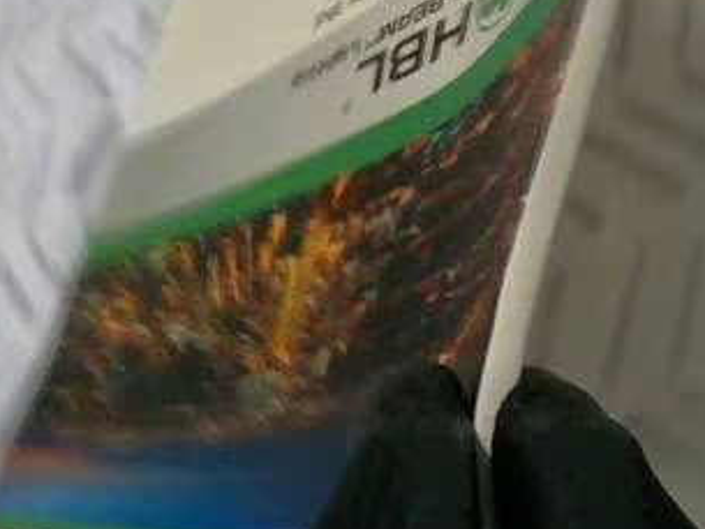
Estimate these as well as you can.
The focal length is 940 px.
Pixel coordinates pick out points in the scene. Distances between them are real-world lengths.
Based on this photo, what's the distance between pixel (634, 232) and pixel (627, 252)?
0.2 inches
Tell me how far into the scene pixel (627, 252) sits, measured from the camera.
A: 2.5 inches B: 7.7 inches C: 1.4 inches D: 4.4 inches
B
Which one is deeper in the image, pixel (58, 105) or pixel (634, 232)?
A: pixel (58, 105) B: pixel (634, 232)
A
Say which is nearer to the lens: pixel (585, 412) or pixel (15, 236).
A: pixel (15, 236) B: pixel (585, 412)
B
How far is pixel (10, 271) located from pixel (518, 19)?
A: 7.3 inches B: 16.0 inches C: 77.3 inches D: 35.2 inches
A
Could you estimate how far pixel (518, 19) is from the camera?
A: 8.2 inches B: 5.7 inches
B
How far away does pixel (10, 271) sit from the point where this was shot?
A: 2.9 inches B: 5.6 inches C: 10.9 inches D: 21.2 inches
C
What's the 3D distance pixel (585, 412) to pixel (58, 105)?
A: 6.5 inches B: 10.1 inches C: 4.2 inches
B
